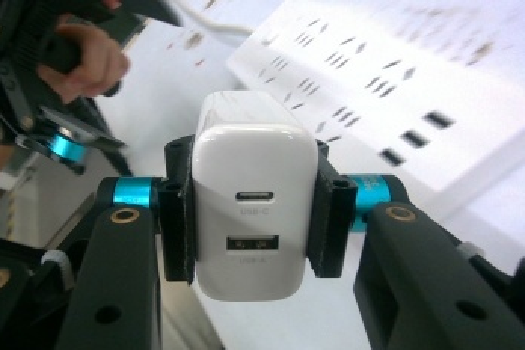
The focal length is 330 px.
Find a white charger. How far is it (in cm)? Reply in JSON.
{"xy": [254, 162], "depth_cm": 8.3}
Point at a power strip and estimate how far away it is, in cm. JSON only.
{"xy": [415, 116], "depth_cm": 17.1}
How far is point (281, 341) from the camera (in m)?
0.194
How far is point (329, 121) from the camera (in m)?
0.204
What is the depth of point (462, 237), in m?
0.162
